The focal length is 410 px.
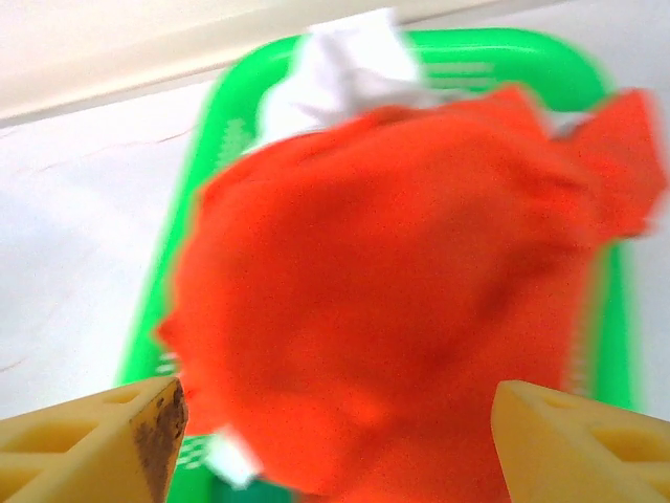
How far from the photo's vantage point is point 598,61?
358 millimetres

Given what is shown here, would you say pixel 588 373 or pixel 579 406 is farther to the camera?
pixel 588 373

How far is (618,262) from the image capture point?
206 millimetres

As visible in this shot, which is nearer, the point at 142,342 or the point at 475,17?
the point at 142,342

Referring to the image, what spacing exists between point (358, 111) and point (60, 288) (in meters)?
0.33

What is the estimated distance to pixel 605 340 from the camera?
199 millimetres

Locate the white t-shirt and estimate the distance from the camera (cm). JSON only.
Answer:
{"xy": [345, 58], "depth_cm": 26.7}

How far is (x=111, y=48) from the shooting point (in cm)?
43.2

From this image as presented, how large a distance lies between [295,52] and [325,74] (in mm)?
61

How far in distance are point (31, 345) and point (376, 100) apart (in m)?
0.37

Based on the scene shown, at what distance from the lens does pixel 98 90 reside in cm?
47.2

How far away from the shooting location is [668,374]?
0.867 feet

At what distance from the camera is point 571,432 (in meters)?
0.07

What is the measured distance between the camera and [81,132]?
0.45 metres

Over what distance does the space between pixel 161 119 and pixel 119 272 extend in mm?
170

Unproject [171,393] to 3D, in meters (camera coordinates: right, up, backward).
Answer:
(-0.035, -0.030, -0.088)

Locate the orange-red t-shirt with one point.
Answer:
[398,262]

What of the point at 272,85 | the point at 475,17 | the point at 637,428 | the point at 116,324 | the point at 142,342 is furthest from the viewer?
the point at 475,17

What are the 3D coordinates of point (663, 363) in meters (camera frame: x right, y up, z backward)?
(0.216, -0.073, -0.267)
